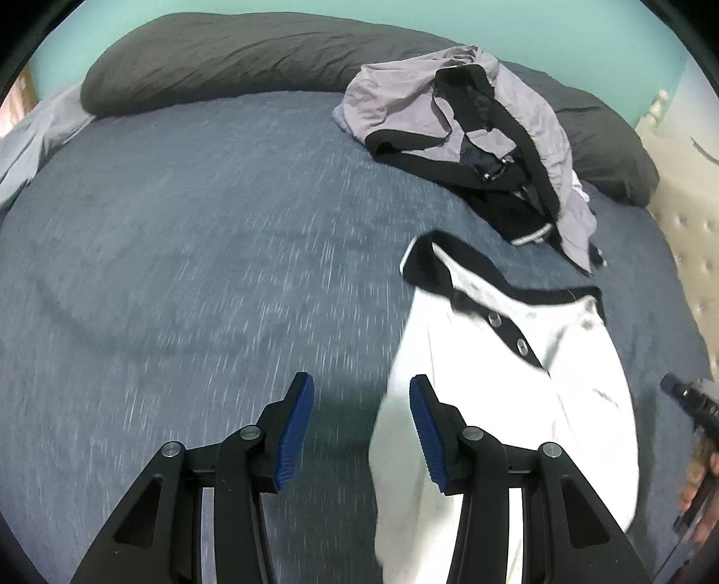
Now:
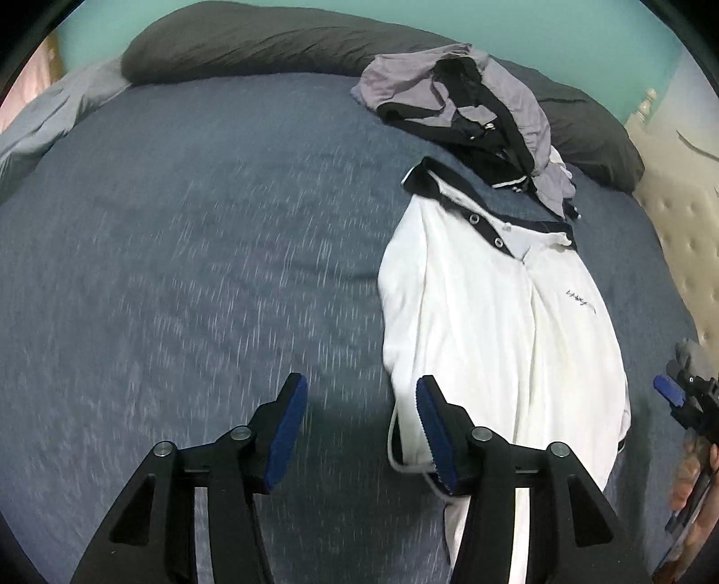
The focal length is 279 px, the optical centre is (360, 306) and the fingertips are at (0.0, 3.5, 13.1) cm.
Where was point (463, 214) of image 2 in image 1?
[481, 313]
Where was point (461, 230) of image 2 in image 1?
[477, 336]
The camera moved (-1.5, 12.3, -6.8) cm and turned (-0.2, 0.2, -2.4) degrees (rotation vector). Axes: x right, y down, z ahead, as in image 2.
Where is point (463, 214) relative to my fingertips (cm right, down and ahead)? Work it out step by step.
Same point in image 1: (481, 313)
Lens distortion: too large to triangulate
Depth by eye ≈ 31.4 cm
Right of the camera ≈ 12.7 cm
Down from the camera ≈ -11.4 cm
Offset = (right, down, depth) − fingertips = (12.7, -11.4, 31.4) − (0.0, 3.5, 13.1) = (12.7, -14.9, 18.3) cm
Between the fingers? no
